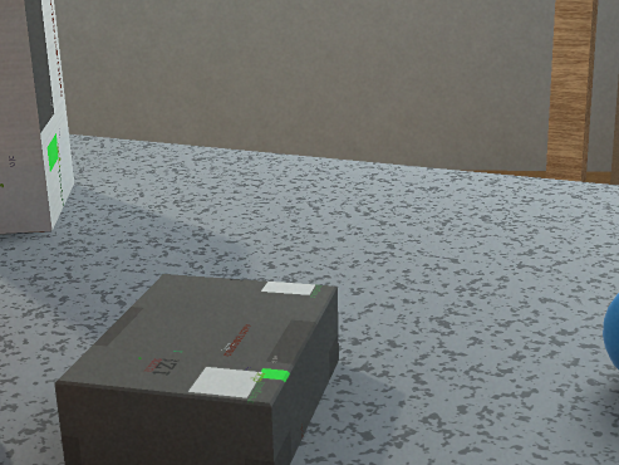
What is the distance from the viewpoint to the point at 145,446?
30.2cm

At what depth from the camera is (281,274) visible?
0.46 m

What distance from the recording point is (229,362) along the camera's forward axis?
0.31m

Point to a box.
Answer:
(202, 383)

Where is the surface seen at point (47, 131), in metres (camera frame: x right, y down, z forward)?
(-0.141, -0.054, 0.528)

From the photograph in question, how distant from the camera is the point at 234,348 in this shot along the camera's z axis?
320 millimetres

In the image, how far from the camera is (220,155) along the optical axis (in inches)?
26.19

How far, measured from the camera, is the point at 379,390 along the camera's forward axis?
0.36 meters

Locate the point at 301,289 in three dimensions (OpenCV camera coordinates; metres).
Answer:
(-0.003, 0.021, 0.364)

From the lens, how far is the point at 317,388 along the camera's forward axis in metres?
0.34

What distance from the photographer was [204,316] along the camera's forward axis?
13.56 inches
